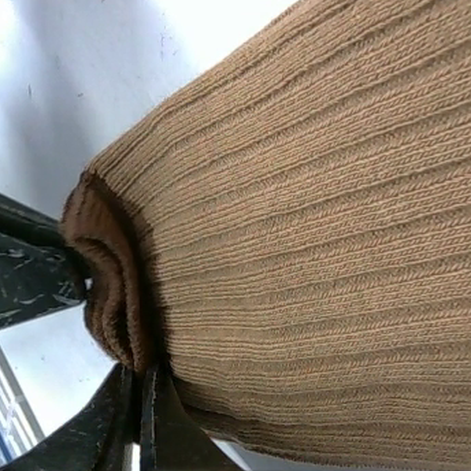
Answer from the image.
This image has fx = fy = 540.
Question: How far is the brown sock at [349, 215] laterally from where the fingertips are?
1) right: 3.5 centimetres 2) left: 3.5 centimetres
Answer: 1

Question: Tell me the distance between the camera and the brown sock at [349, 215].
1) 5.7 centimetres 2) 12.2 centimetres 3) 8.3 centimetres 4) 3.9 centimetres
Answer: 3

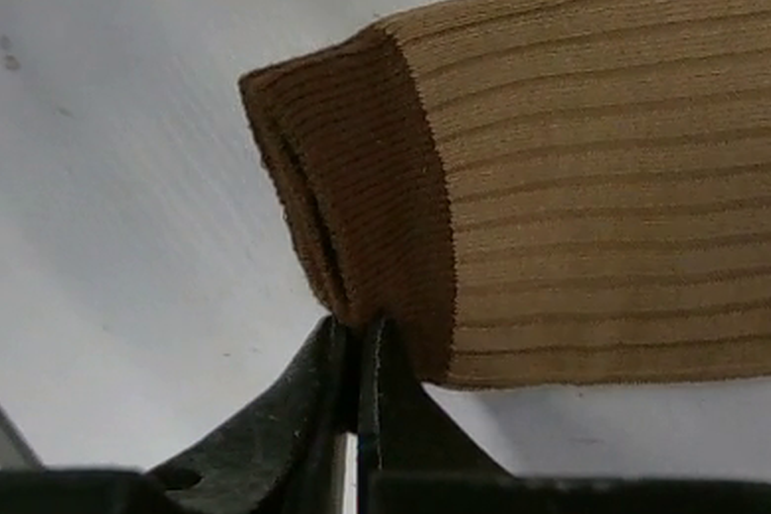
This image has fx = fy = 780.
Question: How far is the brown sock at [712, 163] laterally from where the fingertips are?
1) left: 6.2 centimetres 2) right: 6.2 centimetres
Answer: 2

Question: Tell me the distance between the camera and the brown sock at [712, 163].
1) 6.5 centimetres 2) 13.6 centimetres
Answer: 2

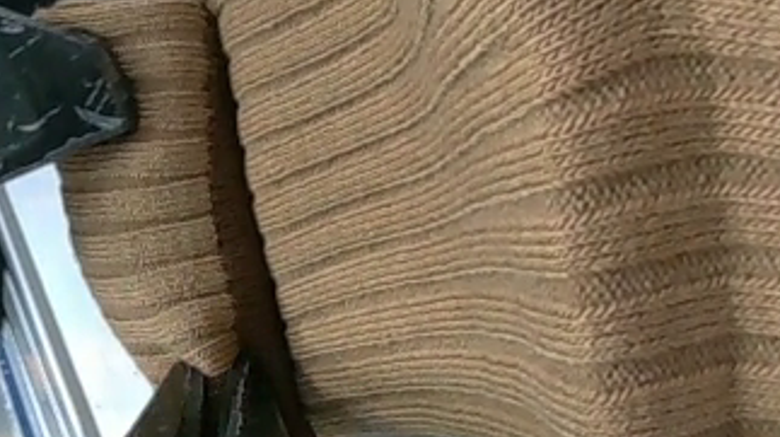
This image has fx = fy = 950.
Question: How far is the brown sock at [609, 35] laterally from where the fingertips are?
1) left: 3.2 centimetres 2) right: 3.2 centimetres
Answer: 2

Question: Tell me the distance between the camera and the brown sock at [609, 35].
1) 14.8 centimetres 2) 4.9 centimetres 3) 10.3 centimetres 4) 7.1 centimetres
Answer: 4

